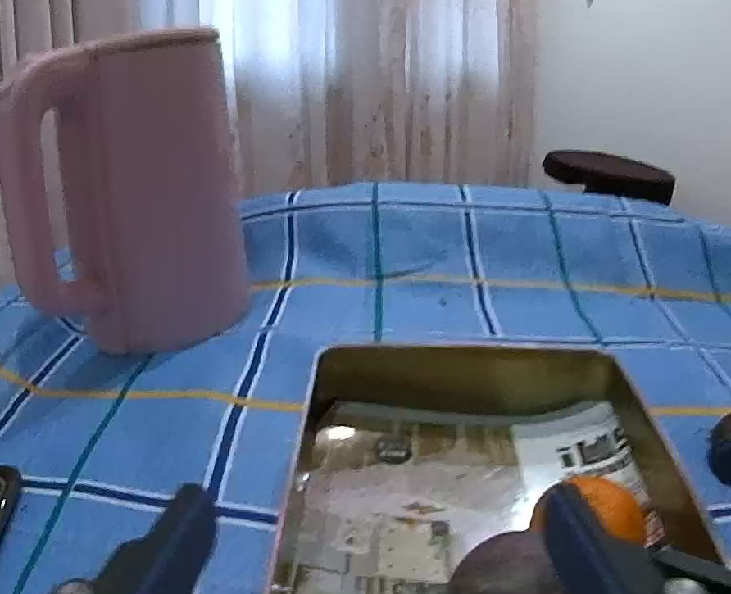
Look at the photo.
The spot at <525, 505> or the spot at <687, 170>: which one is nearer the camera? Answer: spot at <525, 505>
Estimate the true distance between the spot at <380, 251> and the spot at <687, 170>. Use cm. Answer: 242.5
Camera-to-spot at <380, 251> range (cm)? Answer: 41.9
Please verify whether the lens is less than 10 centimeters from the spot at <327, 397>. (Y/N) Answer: N
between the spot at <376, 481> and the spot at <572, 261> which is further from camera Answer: spot at <572, 261>
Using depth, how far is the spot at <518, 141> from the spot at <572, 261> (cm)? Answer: 212.4
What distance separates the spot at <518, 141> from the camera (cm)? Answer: 231.1
